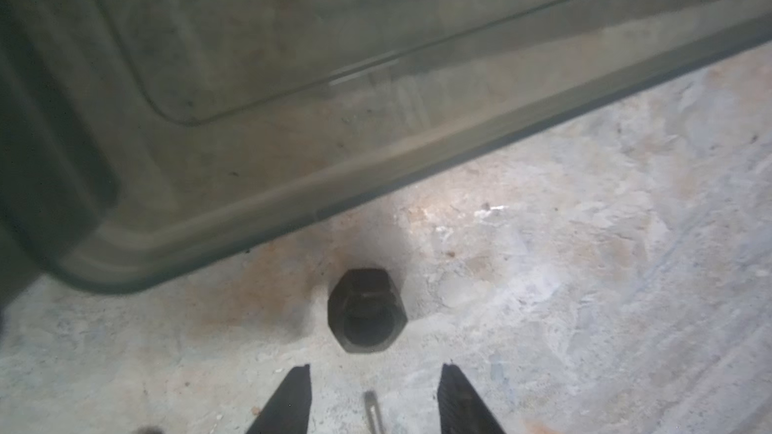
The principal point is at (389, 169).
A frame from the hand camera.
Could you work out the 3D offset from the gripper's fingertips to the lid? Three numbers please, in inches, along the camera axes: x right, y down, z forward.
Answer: (-1.1, -3.1, -0.8)
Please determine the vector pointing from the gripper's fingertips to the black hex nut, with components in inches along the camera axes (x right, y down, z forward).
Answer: (-0.1, -0.7, 0.0)
